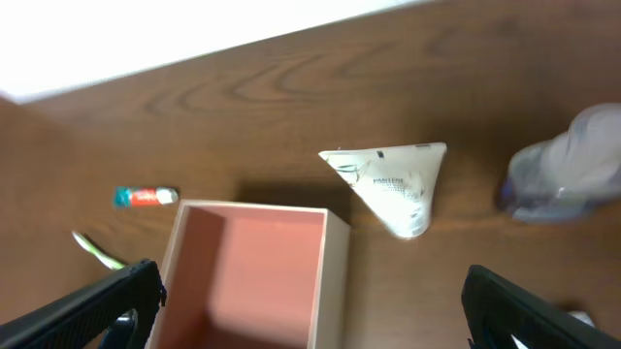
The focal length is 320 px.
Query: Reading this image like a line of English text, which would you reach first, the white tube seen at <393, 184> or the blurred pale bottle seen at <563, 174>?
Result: the white tube
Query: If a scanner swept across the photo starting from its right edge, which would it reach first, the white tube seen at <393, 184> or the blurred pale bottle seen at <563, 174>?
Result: the blurred pale bottle
